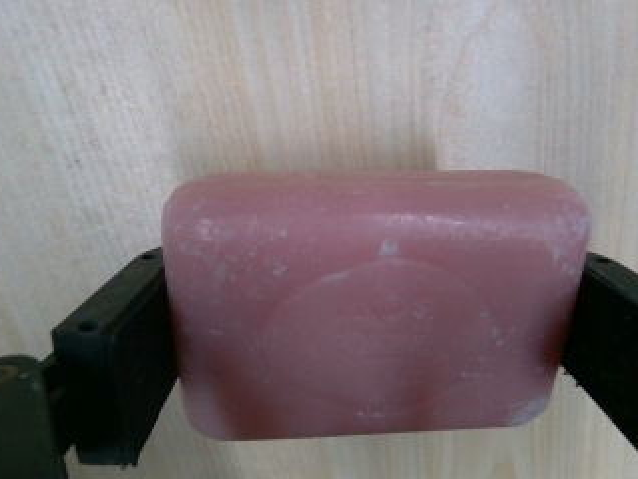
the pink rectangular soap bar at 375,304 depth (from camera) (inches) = 2.8
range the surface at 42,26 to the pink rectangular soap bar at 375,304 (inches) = 4.0
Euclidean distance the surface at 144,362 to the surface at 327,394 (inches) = 1.2
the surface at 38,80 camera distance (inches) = 4.2
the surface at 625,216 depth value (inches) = 5.2
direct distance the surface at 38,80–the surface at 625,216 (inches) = 6.6
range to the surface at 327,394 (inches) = 3.0
